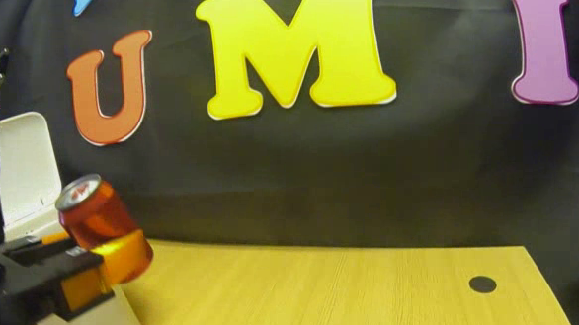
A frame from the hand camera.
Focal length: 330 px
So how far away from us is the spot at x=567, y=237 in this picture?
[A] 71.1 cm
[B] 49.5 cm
B
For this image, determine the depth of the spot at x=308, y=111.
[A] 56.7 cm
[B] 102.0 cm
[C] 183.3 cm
A
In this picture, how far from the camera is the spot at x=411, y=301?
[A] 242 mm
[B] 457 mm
B
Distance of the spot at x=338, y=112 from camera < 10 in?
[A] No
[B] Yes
A
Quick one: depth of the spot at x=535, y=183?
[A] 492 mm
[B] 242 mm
A
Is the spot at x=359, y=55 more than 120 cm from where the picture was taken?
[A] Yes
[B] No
B
